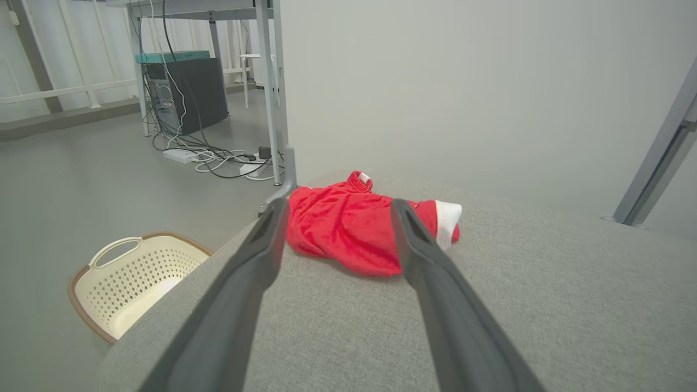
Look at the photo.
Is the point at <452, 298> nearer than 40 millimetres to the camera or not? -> nope
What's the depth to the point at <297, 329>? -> ~23.4 centimetres
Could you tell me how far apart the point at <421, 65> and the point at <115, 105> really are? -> ~288.5 centimetres
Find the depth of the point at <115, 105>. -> ~233.8 centimetres
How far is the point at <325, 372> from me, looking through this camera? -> ~20.5 centimetres
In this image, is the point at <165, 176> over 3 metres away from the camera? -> nope
